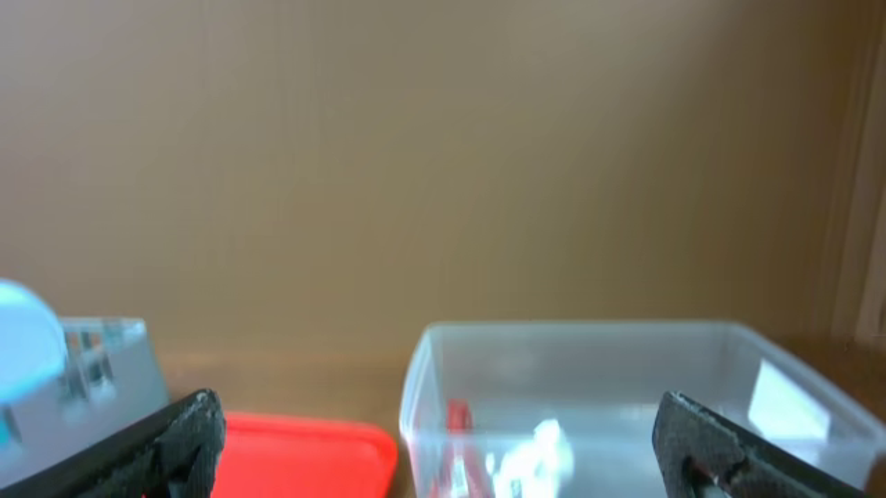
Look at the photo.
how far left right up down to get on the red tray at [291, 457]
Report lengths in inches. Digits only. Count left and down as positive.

(5.7, 11.6)

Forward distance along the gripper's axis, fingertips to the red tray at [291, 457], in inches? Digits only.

9.4

